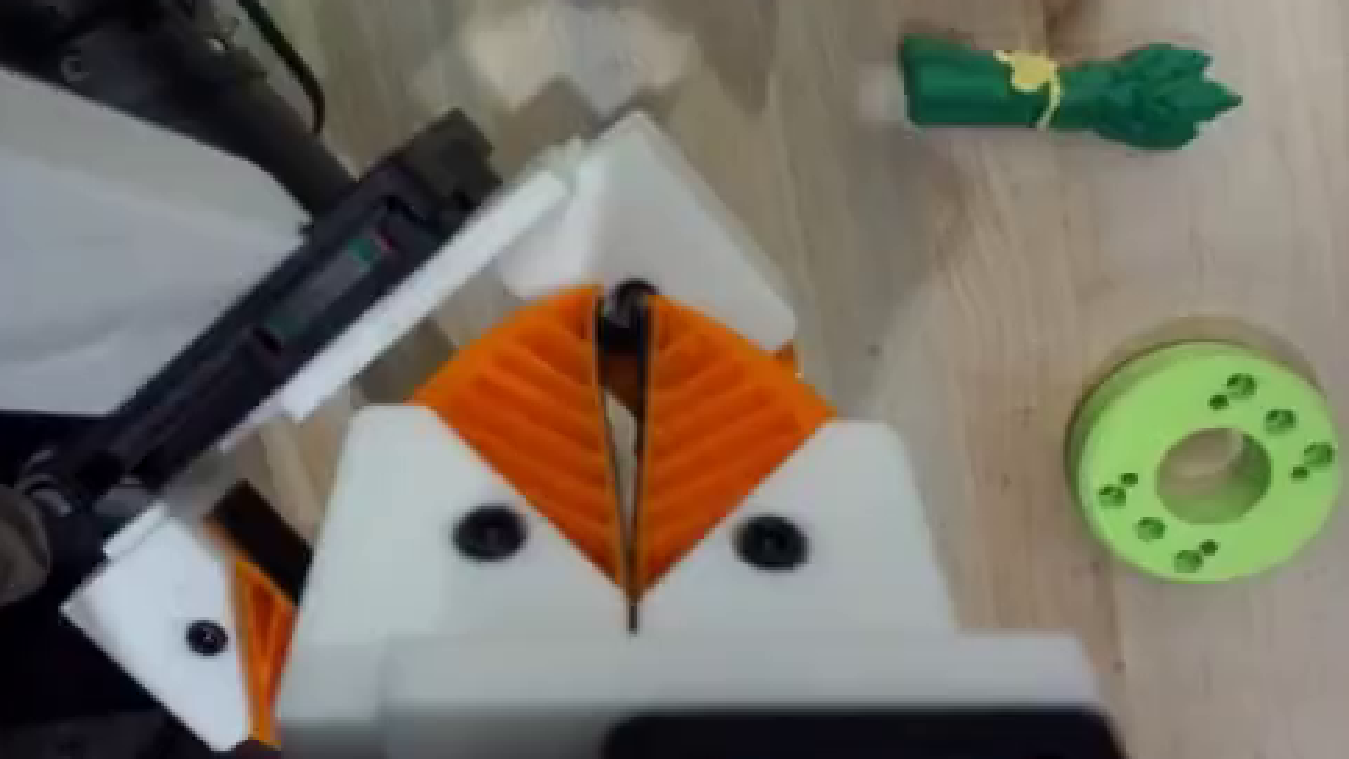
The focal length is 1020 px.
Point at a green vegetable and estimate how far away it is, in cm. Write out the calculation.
Pixel: (1069, 90)
Edges: (903, 86), (1242, 99)
Span in pixels = sqrt((1242 - 903)**2 + (99 - 86)**2) = 339 px
True span ~ 10.2 cm
Depth = focal length * true span / span in pixels = 1020 * 10.2 / 339 = 30.7 cm
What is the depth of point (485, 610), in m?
0.112
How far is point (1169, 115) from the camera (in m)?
0.321
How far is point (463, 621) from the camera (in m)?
0.110
